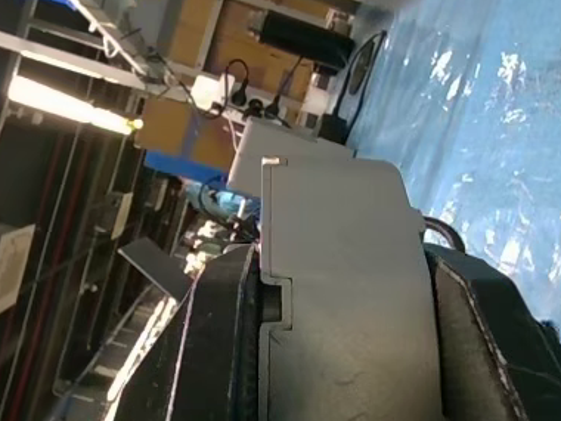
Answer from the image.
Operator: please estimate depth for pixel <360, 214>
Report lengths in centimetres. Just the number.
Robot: 9.3
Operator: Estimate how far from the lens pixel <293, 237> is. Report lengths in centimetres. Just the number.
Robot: 8.8
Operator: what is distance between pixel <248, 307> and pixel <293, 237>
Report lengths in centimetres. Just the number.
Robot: 1.7
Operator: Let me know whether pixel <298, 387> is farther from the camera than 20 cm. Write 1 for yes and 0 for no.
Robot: 0
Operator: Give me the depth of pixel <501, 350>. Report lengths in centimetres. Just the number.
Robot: 6.5
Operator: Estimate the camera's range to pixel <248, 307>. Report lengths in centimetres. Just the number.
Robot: 7.5
